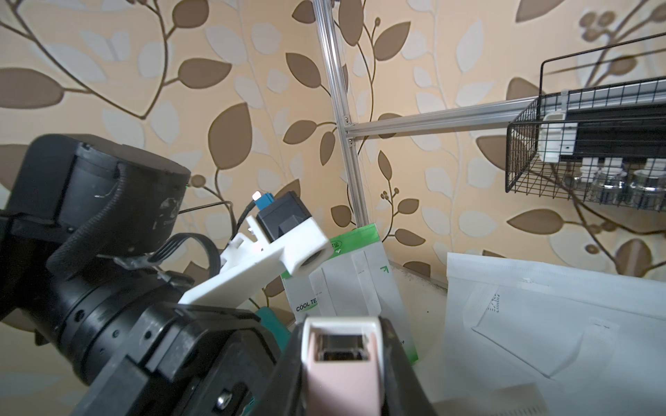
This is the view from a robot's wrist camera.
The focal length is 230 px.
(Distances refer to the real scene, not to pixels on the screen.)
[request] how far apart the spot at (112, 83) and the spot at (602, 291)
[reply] 30.9 inches
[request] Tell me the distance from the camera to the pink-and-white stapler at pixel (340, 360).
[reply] 2.8 inches
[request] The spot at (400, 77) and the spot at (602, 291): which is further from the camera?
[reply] the spot at (400, 77)
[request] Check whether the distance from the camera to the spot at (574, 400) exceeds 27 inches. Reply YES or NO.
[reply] NO
